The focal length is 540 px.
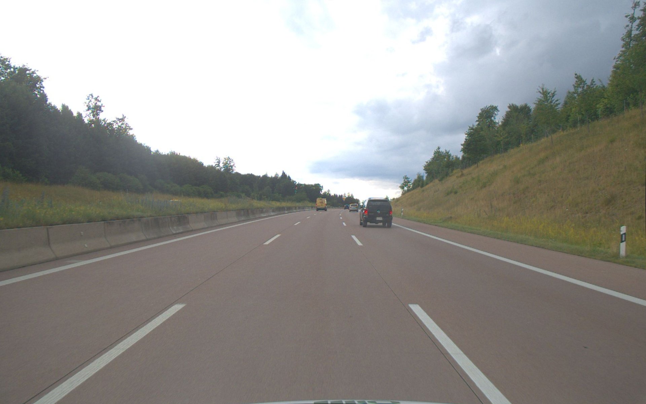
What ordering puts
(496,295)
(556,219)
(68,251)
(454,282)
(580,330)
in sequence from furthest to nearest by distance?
(556,219)
(68,251)
(454,282)
(496,295)
(580,330)

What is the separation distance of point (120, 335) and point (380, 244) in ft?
48.8

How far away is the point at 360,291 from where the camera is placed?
30.6 ft

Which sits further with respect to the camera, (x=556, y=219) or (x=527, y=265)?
(x=556, y=219)

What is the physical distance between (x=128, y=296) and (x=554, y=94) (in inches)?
2432

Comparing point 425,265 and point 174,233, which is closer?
point 425,265

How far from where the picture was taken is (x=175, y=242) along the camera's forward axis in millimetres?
19813

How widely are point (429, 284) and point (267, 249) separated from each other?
8170 mm

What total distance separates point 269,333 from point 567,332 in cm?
358

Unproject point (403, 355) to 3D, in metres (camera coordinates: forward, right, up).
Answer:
(5.49, 0.76, -1.51)

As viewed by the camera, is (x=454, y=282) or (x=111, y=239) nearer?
(x=454, y=282)

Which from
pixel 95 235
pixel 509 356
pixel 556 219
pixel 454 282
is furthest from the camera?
pixel 556 219

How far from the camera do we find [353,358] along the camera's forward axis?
537cm

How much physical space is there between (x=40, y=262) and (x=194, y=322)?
7.86 meters

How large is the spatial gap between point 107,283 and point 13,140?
243 ft

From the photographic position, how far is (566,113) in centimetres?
6235

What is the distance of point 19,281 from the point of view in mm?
10063

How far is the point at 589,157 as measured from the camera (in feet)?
142

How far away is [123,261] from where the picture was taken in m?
13.5

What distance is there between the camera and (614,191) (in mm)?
28739

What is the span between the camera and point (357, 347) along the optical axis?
577 centimetres

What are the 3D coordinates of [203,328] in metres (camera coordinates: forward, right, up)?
(6.47, -1.49, -1.48)

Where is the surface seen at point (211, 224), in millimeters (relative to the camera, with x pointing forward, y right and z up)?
(32127, -6889, -1448)
